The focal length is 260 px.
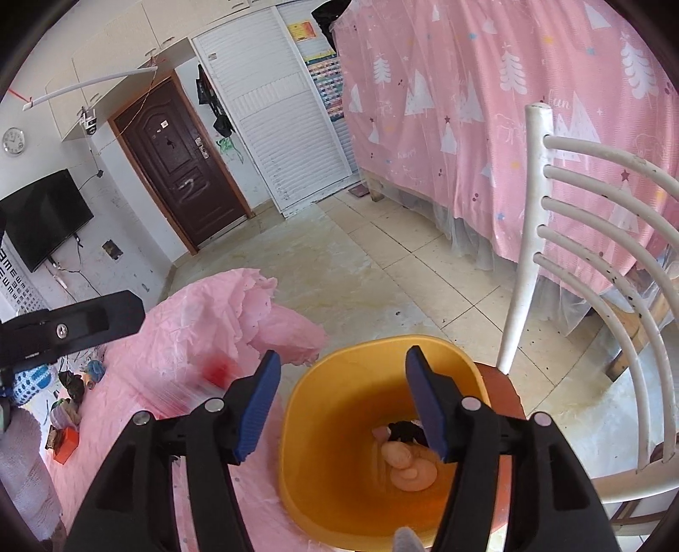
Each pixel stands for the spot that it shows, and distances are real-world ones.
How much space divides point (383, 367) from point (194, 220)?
2.960 meters

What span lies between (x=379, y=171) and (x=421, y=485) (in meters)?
1.654

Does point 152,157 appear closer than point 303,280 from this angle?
No

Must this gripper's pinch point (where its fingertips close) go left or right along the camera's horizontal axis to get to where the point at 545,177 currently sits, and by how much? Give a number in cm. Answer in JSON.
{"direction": "right", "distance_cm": 20.9}

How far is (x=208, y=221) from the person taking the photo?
8.601 ft

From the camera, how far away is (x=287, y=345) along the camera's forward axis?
40.5 centimetres

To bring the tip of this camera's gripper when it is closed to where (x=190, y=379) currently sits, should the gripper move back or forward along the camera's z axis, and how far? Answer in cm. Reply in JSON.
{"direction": "forward", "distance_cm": 6.8}

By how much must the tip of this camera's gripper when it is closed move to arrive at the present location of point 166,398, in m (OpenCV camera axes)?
(-0.158, 0.061, 0.051)

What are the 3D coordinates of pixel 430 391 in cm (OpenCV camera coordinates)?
(3.1, 3.5, 8.2)

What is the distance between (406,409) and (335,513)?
0.206 meters

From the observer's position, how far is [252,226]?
8.433 ft

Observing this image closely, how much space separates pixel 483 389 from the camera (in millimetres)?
201

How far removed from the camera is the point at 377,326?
1124 millimetres

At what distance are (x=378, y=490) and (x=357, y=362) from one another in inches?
9.20

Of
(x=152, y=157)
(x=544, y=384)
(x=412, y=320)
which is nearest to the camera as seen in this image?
(x=544, y=384)

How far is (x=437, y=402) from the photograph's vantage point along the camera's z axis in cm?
7.6

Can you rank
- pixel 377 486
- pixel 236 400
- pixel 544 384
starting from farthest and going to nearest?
pixel 544 384 → pixel 377 486 → pixel 236 400

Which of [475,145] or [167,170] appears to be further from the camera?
[167,170]

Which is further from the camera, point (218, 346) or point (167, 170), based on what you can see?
point (167, 170)

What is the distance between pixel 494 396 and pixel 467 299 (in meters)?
0.750

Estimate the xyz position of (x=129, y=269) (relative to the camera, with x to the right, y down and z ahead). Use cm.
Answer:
(-190.0, -18.3, 176.4)

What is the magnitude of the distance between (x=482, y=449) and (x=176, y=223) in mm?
3143

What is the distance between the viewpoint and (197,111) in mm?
1885

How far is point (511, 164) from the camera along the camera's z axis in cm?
68.6

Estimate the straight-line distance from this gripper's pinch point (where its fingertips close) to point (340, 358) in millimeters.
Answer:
176

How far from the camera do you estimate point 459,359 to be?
23.7cm

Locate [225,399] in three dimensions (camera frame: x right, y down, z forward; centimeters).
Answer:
(-4.1, 3.9, 7.9)
